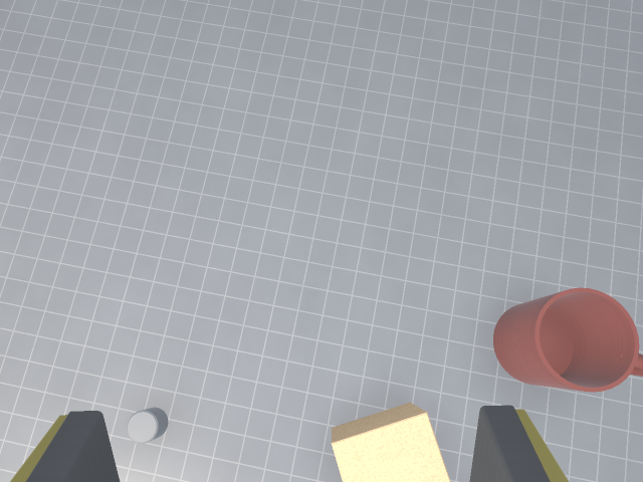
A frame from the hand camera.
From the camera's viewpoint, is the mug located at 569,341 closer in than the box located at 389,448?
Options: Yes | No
No
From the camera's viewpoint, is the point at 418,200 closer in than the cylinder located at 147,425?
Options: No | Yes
No
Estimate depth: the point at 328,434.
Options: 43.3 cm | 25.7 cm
43.3 cm
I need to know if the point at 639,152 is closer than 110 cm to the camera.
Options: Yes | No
Yes
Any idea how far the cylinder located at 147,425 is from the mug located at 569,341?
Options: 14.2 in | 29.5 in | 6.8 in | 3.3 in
14.2 in
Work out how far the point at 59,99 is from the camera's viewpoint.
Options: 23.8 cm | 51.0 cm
51.0 cm
